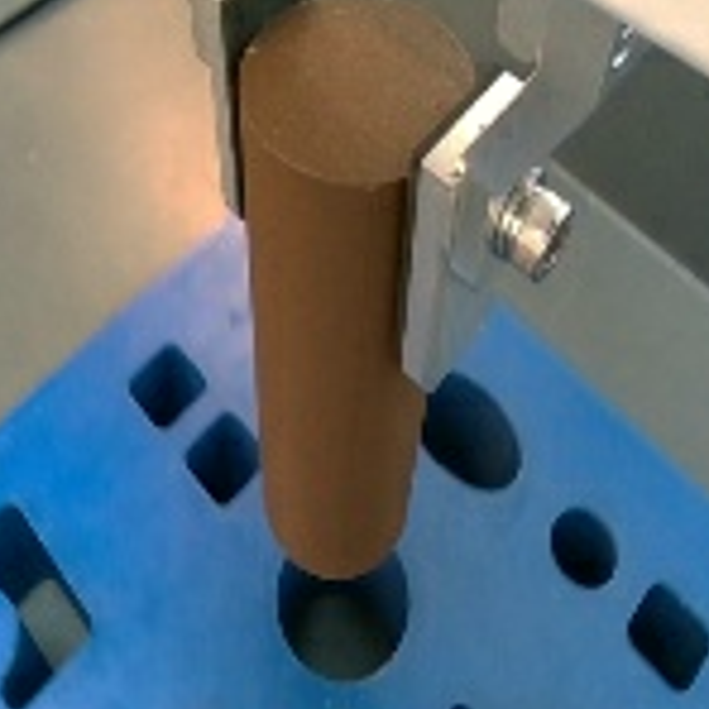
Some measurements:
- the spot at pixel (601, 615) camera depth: 24 centimetres.
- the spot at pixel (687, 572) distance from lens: 25 centimetres.
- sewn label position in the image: Not in frame.
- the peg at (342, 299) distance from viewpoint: 13 centimetres.
